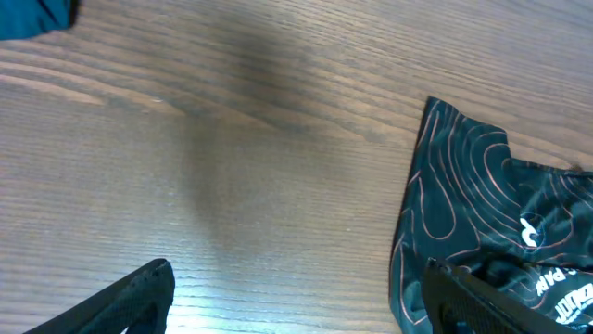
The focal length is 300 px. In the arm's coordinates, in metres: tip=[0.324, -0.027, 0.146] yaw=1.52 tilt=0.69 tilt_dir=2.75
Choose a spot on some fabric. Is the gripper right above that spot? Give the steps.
Fabric: pixel (497, 212)
Going straight down, the gripper lands at: (246, 243)
Error right in the picture ≈ 0.250 m
Error up in the picture ≈ 0.029 m
Picture right, in the arm's axes = (cos(yaw), sin(yaw)) = (cos(1.52), sin(1.52)) = (0.051, 0.999)
Picture up, in the arm's axes = (-sin(yaw), cos(yaw)) = (-0.999, 0.051)
Move = error right · picture right + error up · picture up = 0.250 · (0.051, 0.999) + 0.029 · (-0.999, 0.051) = (-0.016, 0.251) m
Target = tip + move = (0.324, -0.027) + (-0.016, 0.251) = (0.308, 0.224) m
Distance to move = √((-0.016)² + 0.251²) = 0.252 m
Lined up (within 0.02 m)? 0.252 ≥ 0.02, so no
